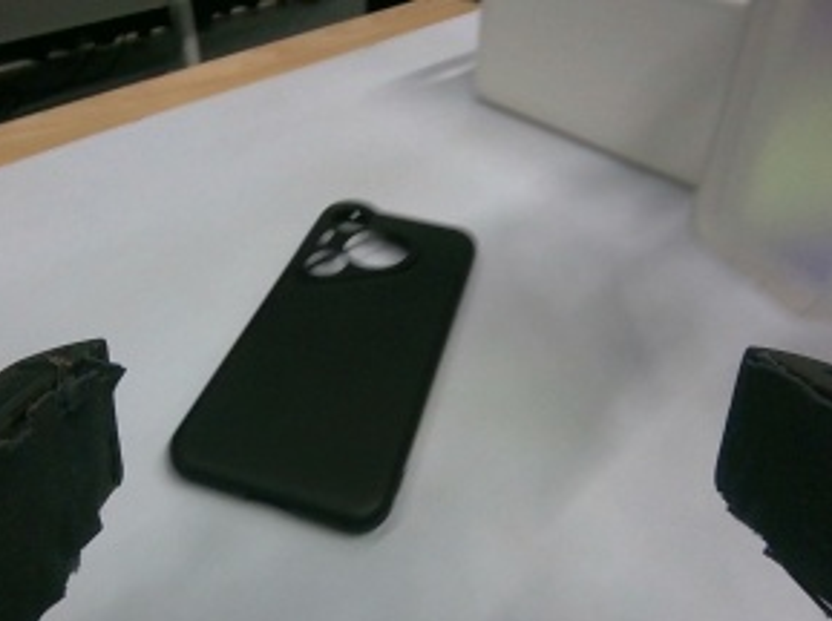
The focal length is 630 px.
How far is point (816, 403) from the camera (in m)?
0.07
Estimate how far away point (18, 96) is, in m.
1.80
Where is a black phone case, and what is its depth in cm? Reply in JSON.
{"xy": [295, 438], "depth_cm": 21.0}
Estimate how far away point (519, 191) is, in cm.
34.1
